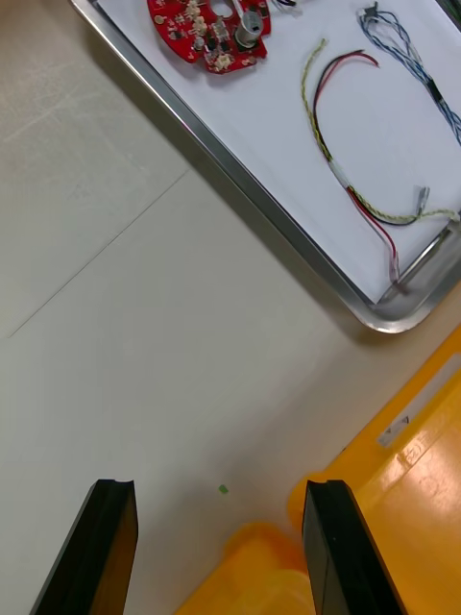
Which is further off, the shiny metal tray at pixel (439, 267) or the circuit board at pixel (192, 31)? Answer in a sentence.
Comparing the circuit board at pixel (192, 31) and the shiny metal tray at pixel (439, 267), the more distant object is the shiny metal tray.

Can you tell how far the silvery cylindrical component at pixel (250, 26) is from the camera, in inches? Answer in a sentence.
The distance from the camera to the silvery cylindrical component at pixel (250, 26) is 10.1 inches.

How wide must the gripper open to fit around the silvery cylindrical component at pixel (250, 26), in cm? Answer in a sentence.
The width across the silvery cylindrical component at pixel (250, 26) works out to 1.6 centimeters.

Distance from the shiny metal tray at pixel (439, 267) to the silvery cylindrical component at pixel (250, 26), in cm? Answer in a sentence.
The distance from the silvery cylindrical component at pixel (250, 26) to the shiny metal tray at pixel (439, 267) is 22.9 centimeters.

